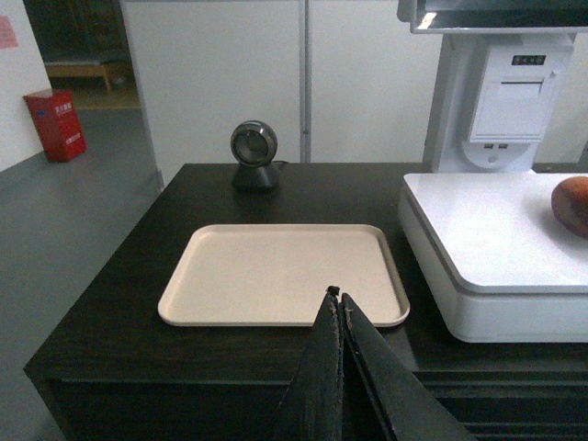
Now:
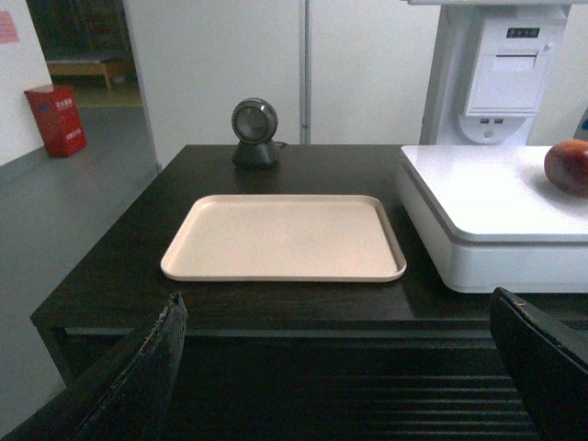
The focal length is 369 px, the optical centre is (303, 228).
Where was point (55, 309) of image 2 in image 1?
[49, 359]
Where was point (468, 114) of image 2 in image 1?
[471, 140]
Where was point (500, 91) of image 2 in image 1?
[505, 118]
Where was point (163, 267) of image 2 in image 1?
[160, 310]
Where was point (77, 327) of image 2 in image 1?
[72, 378]
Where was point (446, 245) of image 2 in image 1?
[451, 292]
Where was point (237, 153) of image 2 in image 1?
[237, 176]
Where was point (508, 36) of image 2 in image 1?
[513, 63]
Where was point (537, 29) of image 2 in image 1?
[542, 57]
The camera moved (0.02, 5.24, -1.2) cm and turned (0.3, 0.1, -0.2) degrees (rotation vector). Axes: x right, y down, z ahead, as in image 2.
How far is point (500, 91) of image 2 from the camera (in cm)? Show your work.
Same point in image 1: (505, 118)
Lens distortion: small
Without the rotation = (505, 118) rotated by (-0.3, -0.1, 0.2) degrees = (504, 121)
Disparity in y = 121 − 91 = 30 px
Pixels from centre = 121 − 228 = -107 px
Depth = (focal length × move down − pixels from centre × move ahead) ÷ disparity = (369 × 5.24 − (-107) × (-1.2)) ÷ 30 = (1933.56 − 128.4) ÷ 30 = 1805.16 ÷ 30 = 60.2 cm
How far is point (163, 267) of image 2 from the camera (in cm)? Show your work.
Same point in image 1: (160, 310)
Lens distortion: small
Without the rotation = (160, 310) rotated by (-0.3, -0.1, 0.2) degrees = (159, 312)
Disparity in y = 312 − 267 = 45 px
Pixels from centre = 312 − 228 = 84 px
Depth = (focal length × move down − pixels from centre × move ahead) ÷ disparity = (369 × 5.24 − 84 × (-1.2)) ÷ 45 = (1933.56 − (-100.8)) ÷ 45 = 2034.36 ÷ 45 = 45.2 cm
